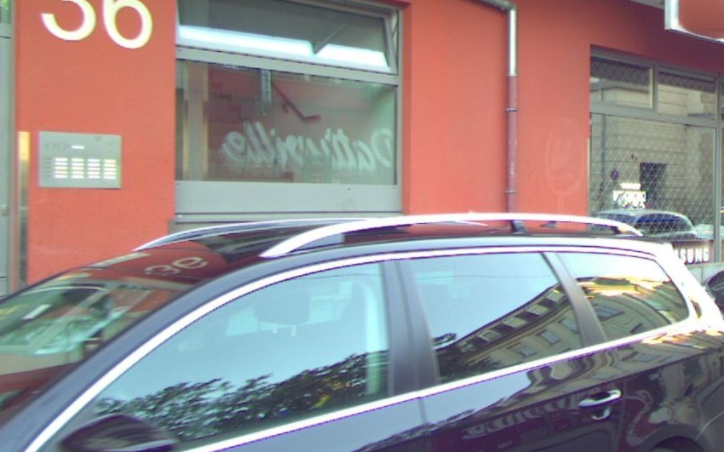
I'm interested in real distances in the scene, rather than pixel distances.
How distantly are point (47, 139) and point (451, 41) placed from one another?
409cm

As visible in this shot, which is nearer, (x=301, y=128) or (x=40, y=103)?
(x=40, y=103)

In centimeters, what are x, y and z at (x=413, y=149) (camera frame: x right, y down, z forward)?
(53, -74, 843)

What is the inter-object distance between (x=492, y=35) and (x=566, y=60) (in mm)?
1197

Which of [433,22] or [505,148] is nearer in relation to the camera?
[433,22]

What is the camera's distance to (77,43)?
21.4ft

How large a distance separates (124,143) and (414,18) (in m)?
3.17

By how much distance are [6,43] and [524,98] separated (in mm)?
5243

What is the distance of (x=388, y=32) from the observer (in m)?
8.42

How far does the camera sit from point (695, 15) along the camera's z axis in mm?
9137

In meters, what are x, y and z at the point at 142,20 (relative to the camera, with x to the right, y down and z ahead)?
(-1.68, -1.55, 6.79)

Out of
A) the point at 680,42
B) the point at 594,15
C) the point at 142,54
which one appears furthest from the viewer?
the point at 680,42

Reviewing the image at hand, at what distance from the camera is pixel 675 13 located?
354 inches

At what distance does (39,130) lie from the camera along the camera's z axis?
6.44m

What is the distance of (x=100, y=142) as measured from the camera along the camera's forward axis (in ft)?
21.8

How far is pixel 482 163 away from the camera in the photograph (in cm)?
896

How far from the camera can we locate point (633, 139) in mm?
36893

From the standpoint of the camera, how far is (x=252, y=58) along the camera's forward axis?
750 cm

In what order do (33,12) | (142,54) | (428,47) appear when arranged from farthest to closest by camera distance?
(428,47) → (142,54) → (33,12)

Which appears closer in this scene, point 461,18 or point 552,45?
point 461,18

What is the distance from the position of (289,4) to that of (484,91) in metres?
2.25

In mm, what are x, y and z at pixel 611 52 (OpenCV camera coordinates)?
(3179, -2128, 10383)

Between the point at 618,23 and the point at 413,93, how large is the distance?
342 centimetres
